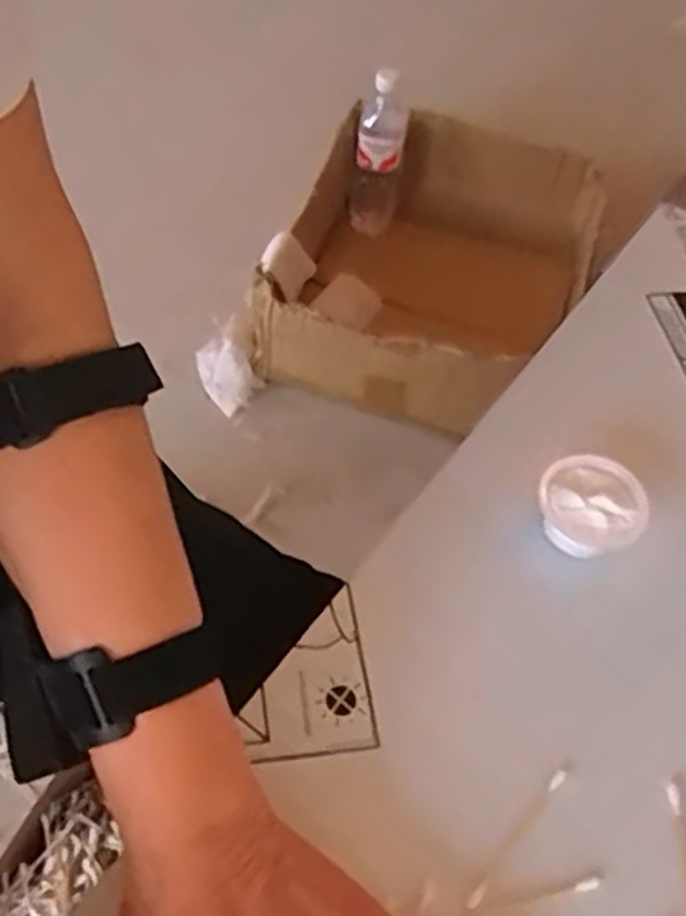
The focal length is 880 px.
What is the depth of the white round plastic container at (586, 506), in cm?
45.7
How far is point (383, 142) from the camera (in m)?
1.165
